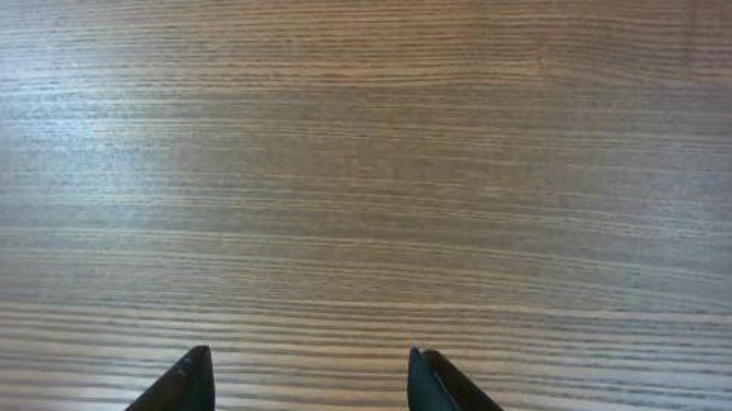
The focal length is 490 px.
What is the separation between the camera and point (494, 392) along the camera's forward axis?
27.5 centimetres

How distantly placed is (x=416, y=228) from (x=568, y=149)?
0.090m

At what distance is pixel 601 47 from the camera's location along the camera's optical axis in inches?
10.44

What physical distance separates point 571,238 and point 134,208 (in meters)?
0.243

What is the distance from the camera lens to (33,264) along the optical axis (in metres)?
0.275

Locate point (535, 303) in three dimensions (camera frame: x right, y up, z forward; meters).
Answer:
(0.090, -0.052, 0.272)

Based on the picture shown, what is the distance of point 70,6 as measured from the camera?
0.268 metres

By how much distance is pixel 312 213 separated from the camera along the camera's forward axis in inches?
10.70

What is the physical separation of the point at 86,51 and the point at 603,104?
290 millimetres

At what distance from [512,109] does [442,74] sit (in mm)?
42

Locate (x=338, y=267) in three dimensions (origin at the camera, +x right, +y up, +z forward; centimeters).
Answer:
(-1.6, -3.4, 27.3)

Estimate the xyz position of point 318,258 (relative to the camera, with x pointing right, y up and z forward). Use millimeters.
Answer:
(-27, -29, 273)

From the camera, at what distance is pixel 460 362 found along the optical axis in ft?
0.901

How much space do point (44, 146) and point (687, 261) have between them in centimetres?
36.3

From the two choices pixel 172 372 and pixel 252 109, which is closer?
pixel 172 372

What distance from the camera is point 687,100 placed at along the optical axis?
26.6 cm

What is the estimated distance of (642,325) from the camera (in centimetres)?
27.2

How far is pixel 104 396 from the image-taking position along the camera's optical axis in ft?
0.915

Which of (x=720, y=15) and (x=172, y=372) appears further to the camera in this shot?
(x=720, y=15)

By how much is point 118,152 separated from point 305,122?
111 mm
